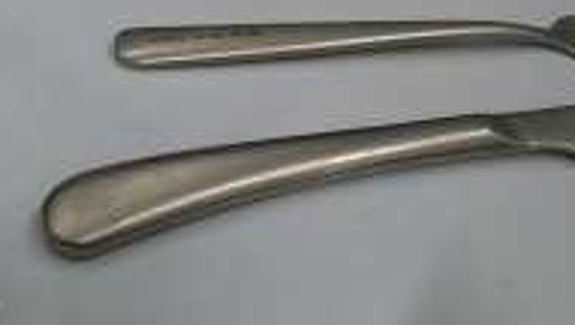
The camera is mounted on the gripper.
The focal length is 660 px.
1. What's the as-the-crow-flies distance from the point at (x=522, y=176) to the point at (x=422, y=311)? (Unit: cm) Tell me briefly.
About 5.1 centimetres, straight-line.
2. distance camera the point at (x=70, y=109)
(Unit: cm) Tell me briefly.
Roughly 15.3 centimetres from the viewpoint.
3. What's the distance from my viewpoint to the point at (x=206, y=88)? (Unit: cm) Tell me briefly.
Roughly 16.6 centimetres from the viewpoint.
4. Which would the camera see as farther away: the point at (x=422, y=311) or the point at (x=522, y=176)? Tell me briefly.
The point at (x=522, y=176) is farther.
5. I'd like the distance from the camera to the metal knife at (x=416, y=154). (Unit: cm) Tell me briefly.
Somewhere near 16.2 centimetres.
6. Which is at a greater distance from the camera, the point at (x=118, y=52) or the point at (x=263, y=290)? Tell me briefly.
The point at (x=118, y=52) is deeper.
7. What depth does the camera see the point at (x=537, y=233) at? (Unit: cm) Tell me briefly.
15.9 centimetres, roughly.
